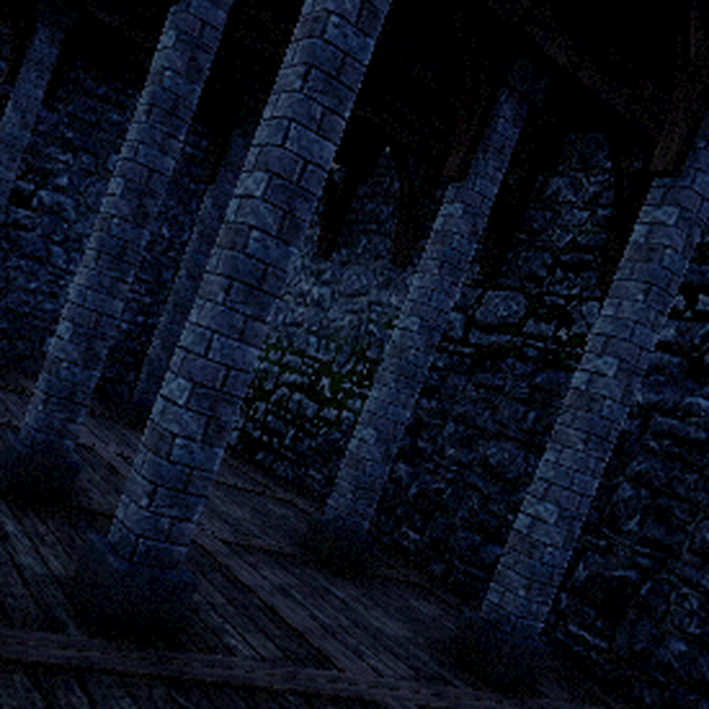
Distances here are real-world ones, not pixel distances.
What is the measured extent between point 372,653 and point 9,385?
8.41 m

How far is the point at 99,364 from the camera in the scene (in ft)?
22.0

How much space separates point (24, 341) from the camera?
14.8m

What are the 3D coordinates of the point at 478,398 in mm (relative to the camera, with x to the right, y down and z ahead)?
(1579, 617, 10894)

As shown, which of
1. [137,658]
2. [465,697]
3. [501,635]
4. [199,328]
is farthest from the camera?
[501,635]

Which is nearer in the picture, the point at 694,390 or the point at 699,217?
the point at 699,217

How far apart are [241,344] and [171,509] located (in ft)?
3.34

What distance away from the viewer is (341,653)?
5.48 metres

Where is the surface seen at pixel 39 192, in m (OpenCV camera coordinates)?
(-5.63, -2.83, 14.64)

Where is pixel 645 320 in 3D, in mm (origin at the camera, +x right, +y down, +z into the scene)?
(2207, -223, 6556)

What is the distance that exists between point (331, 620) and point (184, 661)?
2.21 metres

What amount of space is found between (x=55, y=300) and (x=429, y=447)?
7.93 metres

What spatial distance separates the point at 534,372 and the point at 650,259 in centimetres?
390

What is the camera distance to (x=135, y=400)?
13.4m

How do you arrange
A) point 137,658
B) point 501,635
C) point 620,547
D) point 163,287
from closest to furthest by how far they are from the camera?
point 137,658
point 501,635
point 620,547
point 163,287

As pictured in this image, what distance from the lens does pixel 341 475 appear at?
338 inches

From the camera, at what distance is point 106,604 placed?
4.35 m

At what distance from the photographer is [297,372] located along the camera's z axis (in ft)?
48.5

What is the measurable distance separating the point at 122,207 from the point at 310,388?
796 cm

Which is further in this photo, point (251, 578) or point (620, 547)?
point (620, 547)

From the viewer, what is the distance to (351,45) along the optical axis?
4.74m

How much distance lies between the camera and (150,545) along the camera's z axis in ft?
14.9

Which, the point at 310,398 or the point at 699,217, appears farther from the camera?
the point at 310,398
